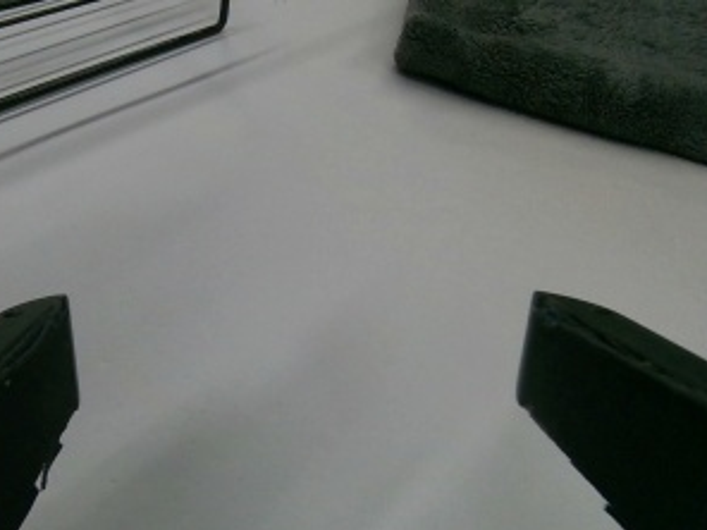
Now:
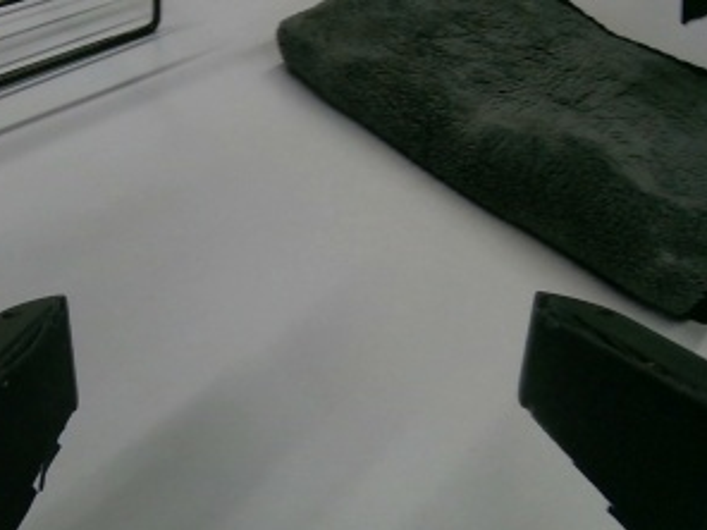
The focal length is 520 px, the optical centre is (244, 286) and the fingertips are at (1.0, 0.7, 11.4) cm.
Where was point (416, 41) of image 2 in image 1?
[512, 21]
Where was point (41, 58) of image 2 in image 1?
[113, 56]
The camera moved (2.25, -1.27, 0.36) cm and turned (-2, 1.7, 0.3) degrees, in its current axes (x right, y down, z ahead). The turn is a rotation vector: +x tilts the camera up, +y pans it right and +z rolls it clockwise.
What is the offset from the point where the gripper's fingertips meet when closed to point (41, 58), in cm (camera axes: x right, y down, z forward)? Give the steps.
Same point in image 1: (113, 56)
Lens distortion: small
Without the rotation = (113, 56) rotated by (2, -1.7, -0.3) degrees = (93, 33)
Disparity in x = 93 - 41 = 52 px
Pixels from centre = 93 - 244 = -151 px
Depth = (focal length × move right - pixels from centre × move ahead) / disparity = (520 × 2.25 - (-151) × 0.36) / 52 = (1170 - (-54.36)) / 52 = 1224.36 / 52 = 23.5 cm
Right of the camera = (x - centre x) × depth / focal length = (41 - 244) × 23.5 / 520 = -9.2 cm
Down from the camera = (y - centre y) × depth / focal length = (58 - 286) × 23.5 / 520 = -10.3 cm
From the fingertips = (right, down, depth) - fingertips = (-9.2, -10.3, 23.5) - (1.0, 0.7, 11.4) = (-10.2, -11.0, 12.1) cm
If I closed now, would that point be between the fingertips? no
